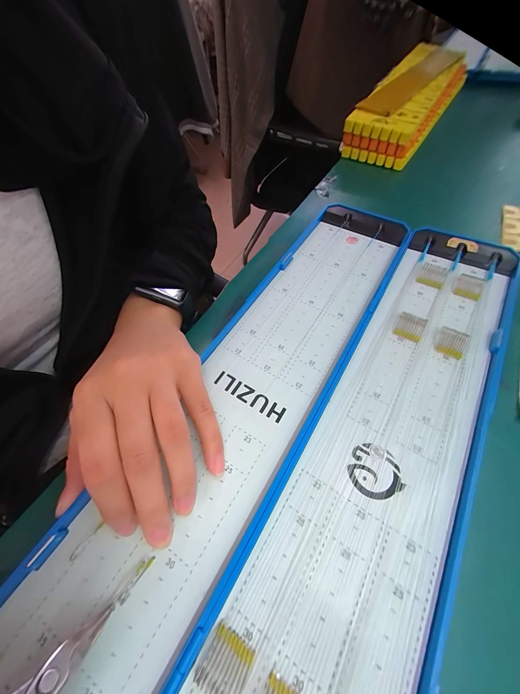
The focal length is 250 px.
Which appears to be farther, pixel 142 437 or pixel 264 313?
pixel 264 313

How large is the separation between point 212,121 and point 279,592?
2.158 m

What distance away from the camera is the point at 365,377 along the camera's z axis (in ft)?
0.572

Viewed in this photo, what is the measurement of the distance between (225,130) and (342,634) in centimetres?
102.7

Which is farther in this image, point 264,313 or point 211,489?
point 264,313

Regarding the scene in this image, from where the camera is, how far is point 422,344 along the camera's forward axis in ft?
0.606

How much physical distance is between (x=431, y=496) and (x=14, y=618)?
21.3 centimetres

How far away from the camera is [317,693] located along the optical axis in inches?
4.15

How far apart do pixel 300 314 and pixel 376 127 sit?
270mm

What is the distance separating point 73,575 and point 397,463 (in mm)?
180

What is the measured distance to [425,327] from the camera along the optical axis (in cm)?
18.9

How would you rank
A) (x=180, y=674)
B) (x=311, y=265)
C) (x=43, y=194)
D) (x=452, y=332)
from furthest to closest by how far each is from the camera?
(x=311, y=265)
(x=452, y=332)
(x=43, y=194)
(x=180, y=674)

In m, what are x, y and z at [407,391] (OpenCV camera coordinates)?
(0.098, 0.030, 0.168)

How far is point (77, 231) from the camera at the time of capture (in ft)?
0.542

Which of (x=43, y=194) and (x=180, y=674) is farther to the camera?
(x=43, y=194)

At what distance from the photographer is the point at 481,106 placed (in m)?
0.479

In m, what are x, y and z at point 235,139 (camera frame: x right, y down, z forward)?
(-0.074, -0.633, 0.773)

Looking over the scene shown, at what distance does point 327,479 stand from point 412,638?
2.70 inches

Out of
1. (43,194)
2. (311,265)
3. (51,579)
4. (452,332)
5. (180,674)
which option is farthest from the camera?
(311,265)

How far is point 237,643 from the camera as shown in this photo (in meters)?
0.114

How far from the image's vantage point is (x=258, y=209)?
974mm

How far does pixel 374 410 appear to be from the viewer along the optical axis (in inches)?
6.45

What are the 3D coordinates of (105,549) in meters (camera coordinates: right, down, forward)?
(-0.080, 0.105, 0.132)
